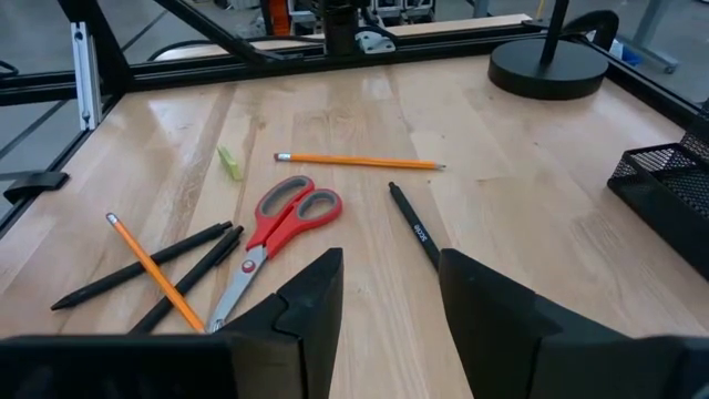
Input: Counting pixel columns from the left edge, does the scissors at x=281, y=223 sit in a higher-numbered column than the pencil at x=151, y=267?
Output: Yes.
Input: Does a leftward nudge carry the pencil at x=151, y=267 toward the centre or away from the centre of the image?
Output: Away from the centre.
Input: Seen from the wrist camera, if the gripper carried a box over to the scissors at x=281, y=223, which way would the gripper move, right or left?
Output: Left.
